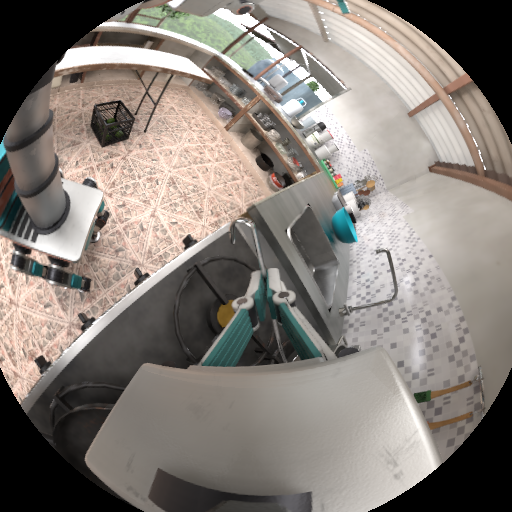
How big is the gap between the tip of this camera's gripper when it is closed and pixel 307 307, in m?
0.47

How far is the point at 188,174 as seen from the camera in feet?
4.80

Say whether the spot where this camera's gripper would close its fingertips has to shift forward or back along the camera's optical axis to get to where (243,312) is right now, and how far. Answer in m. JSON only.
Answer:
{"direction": "back", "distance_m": 0.058}

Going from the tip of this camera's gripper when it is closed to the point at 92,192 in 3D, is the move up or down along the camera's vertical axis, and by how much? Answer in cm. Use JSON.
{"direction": "up", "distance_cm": 27.7}

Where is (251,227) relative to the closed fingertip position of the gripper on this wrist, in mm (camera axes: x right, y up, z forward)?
(-15, 55, -27)

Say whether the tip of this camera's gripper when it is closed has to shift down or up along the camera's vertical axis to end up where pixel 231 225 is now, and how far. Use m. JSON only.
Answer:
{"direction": "up", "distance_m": 0.057}

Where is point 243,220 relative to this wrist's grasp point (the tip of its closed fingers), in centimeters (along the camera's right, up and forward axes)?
(-2.2, 6.1, -2.6)

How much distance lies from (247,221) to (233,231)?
21mm

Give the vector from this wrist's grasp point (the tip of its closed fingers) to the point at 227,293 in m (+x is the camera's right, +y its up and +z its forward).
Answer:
(-0.078, -0.057, 0.214)

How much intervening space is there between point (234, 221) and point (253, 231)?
0.061 ft

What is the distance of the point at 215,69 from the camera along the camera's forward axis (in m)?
1.48

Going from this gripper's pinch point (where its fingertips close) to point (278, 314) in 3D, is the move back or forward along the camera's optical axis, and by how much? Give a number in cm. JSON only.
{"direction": "back", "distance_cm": 5.0}

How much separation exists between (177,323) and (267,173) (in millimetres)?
2663

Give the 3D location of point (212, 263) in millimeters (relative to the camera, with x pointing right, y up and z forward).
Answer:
(-100, -17, 379)

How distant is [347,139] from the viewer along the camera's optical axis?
5.997 feet

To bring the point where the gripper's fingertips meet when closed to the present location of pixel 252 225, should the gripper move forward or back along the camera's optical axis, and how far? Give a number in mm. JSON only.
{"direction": "back", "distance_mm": 25}

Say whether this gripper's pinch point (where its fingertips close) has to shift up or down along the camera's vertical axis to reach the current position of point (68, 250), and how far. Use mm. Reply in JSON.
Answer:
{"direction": "up", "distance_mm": 49}

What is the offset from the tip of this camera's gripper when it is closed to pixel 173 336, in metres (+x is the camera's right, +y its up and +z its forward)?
(-0.164, -0.119, 0.093)

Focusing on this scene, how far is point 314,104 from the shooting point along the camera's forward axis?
4.53 meters

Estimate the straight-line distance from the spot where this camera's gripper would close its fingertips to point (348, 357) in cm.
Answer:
13.0
